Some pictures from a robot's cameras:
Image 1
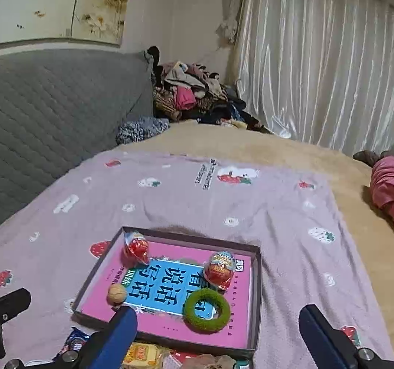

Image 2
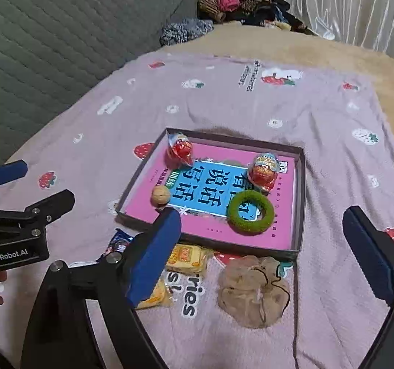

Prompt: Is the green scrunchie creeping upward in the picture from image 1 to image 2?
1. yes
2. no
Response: 1. yes

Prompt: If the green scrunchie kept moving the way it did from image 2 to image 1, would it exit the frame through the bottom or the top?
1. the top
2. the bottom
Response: 2. the bottom

